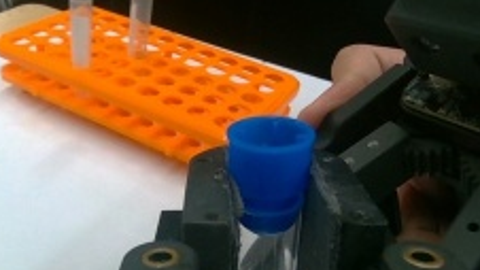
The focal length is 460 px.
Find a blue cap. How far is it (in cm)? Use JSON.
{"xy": [258, 162], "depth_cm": 9.3}
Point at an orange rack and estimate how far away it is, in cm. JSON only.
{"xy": [168, 96], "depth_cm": 34.9}
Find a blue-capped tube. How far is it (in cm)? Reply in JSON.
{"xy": [258, 132], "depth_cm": 10.7}
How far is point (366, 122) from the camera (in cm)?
15.3
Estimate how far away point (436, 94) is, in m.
0.137
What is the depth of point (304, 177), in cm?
9.7
